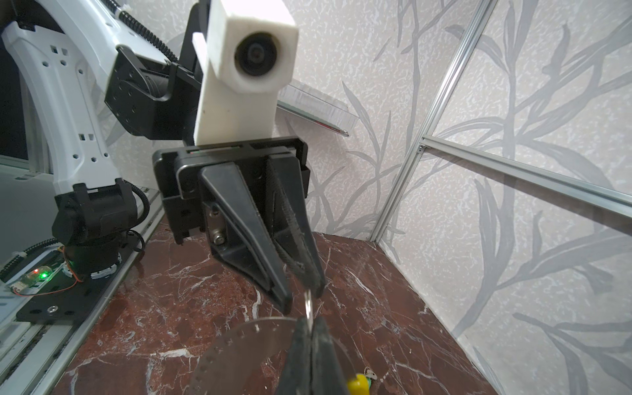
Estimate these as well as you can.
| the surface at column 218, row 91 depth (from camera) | 121mm |
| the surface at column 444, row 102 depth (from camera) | 725mm |
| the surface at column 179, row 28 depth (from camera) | 536mm |
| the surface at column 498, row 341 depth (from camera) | 487mm |
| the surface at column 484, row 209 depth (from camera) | 566mm |
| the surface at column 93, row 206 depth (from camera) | 310mm |
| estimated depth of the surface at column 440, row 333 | 533mm |
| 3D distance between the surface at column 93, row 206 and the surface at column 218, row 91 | 320mm |
